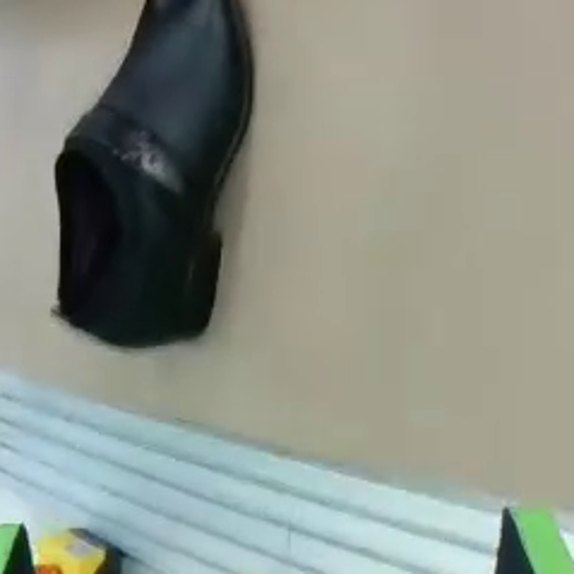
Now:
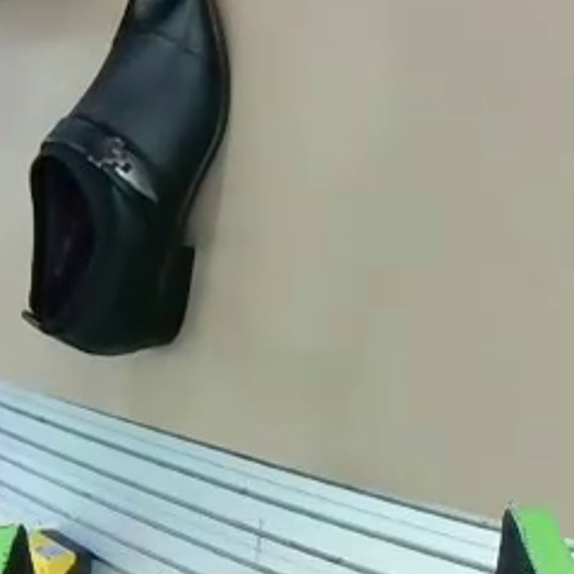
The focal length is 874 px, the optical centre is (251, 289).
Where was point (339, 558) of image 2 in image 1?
[373, 552]
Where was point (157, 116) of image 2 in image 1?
[181, 108]
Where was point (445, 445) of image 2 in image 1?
[479, 434]
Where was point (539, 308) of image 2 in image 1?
[572, 294]
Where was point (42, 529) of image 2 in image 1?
[70, 528]
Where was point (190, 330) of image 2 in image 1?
[218, 323]
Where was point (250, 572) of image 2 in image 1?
[282, 567]
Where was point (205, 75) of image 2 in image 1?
[228, 65]
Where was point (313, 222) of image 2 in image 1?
[340, 211]
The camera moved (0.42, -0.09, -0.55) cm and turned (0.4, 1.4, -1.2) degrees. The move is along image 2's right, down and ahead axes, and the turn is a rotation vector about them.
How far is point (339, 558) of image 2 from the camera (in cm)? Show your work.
Same point in image 1: (373, 552)
Lens distortion: too large to triangulate
Estimated depth ≈ 65.9 cm
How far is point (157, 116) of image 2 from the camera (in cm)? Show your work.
Same point in image 1: (181, 108)
Lens distortion: small
Without the rotation = (181, 108) rotated by (-0.4, -1.4, 1.2) degrees = (163, 112)
Parallax in x = 163 - 157 = 6 px, too small to triangulate
Estimated depth ≈ 54.0 cm
